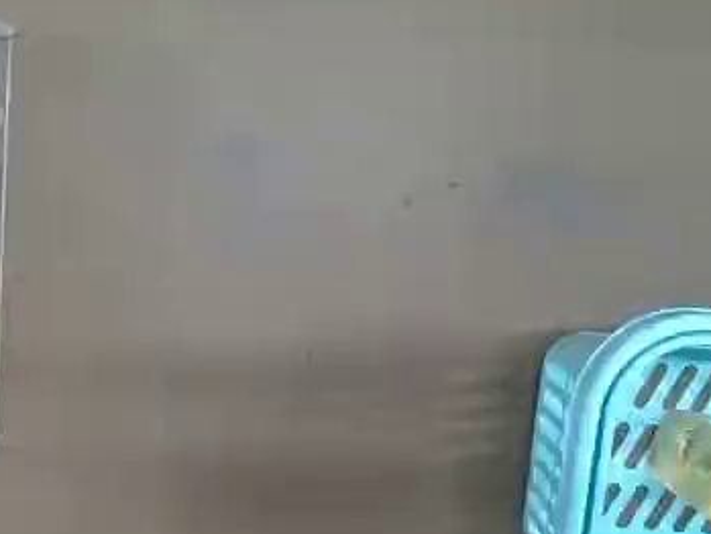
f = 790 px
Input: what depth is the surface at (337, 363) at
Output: 589 millimetres
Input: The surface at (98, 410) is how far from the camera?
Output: 574 millimetres
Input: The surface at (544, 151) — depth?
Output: 595 millimetres
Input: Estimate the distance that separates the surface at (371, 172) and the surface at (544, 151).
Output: 124 millimetres
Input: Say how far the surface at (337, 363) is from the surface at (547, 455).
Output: 161 millimetres
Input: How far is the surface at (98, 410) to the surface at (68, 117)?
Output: 218 millimetres
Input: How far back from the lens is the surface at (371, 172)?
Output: 584 millimetres
